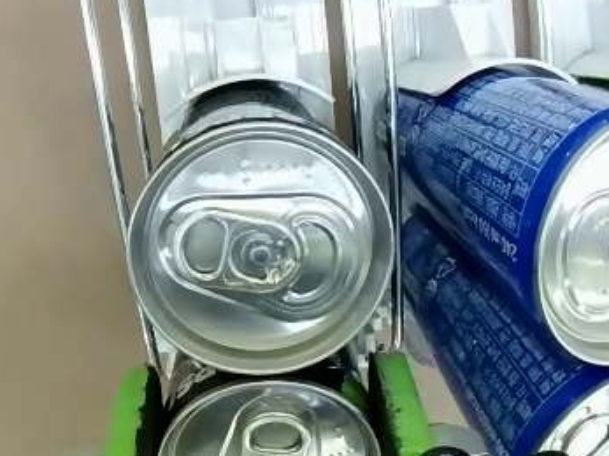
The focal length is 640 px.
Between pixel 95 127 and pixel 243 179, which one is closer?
pixel 243 179

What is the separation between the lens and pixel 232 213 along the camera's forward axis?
11.9cm

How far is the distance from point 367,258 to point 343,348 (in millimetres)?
23

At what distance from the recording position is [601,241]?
109 mm

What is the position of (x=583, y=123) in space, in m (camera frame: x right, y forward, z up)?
(0.053, 0.112, 0.019)

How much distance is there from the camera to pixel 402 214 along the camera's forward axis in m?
0.24

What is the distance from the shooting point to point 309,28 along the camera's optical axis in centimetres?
22.3

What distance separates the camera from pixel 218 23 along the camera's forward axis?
219 millimetres

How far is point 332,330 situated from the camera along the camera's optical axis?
126mm

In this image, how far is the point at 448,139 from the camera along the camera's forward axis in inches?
6.33

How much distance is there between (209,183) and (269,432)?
0.05m

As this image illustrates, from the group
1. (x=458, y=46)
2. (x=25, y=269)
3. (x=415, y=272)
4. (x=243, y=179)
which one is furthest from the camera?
(x=25, y=269)

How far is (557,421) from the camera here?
0.406 ft

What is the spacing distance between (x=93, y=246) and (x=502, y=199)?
17.4 cm

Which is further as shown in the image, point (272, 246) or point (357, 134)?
point (357, 134)

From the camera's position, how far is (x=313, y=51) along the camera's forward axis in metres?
0.23

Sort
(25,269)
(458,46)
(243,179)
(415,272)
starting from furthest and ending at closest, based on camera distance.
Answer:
(25,269)
(415,272)
(458,46)
(243,179)

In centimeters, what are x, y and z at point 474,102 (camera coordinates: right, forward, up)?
(4.5, 16.0, 3.2)

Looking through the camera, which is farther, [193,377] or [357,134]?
[357,134]

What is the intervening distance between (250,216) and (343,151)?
0.070 ft

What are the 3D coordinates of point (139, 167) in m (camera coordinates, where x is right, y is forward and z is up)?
(-0.063, 0.238, 0.023)

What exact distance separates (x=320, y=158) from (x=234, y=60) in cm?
11.9

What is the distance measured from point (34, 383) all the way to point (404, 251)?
0.562 feet
